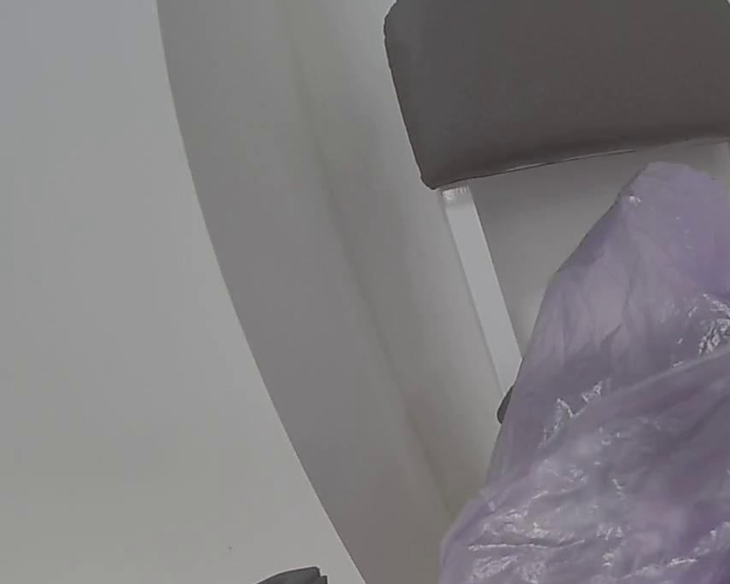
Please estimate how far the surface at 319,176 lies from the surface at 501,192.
179 millimetres
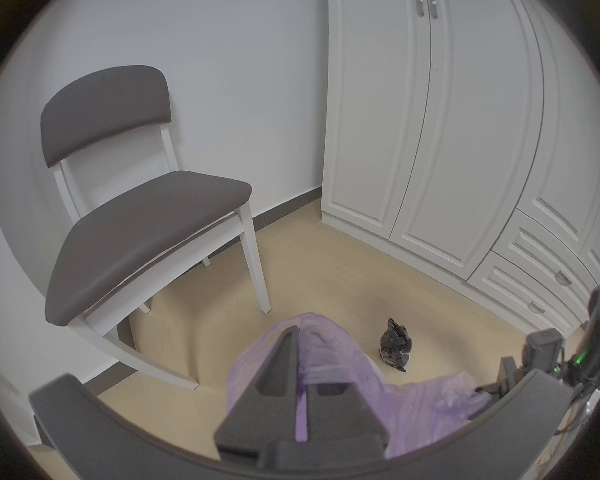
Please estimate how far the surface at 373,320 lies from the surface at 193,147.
879 millimetres
